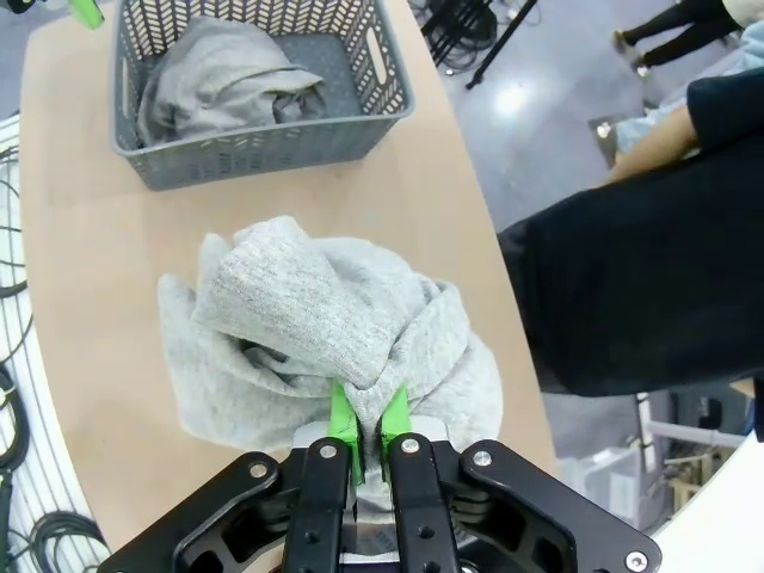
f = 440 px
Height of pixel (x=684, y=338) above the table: 18 centimetres
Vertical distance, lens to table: 49 centimetres
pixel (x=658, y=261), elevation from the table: 16 centimetres
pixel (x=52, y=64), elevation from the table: 0 centimetres
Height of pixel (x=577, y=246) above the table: 3 centimetres
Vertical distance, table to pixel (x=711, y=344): 22 centimetres
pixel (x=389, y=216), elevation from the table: 0 centimetres
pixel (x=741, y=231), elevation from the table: 28 centimetres
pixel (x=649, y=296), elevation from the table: 14 centimetres
